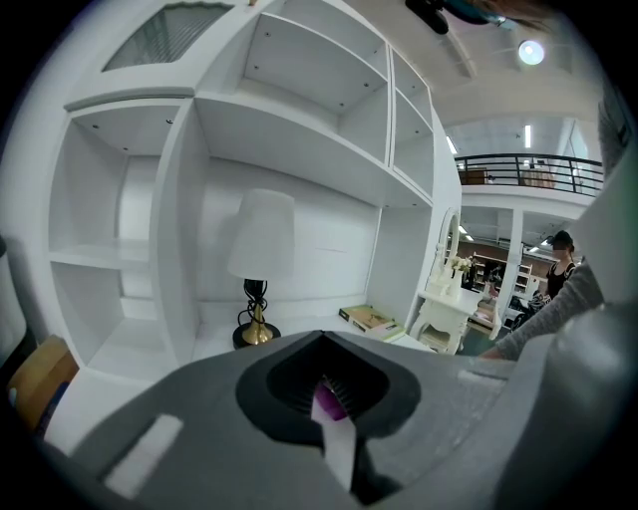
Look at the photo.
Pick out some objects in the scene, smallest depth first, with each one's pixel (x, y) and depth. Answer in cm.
- white table lamp: [262, 250]; 26.7 cm
- green book: [374, 324]; 53.1 cm
- white vanity table: [442, 321]; 92.7 cm
- white flower vase: [455, 287]; 107.1 cm
- oval white mirror: [442, 265]; 120.2 cm

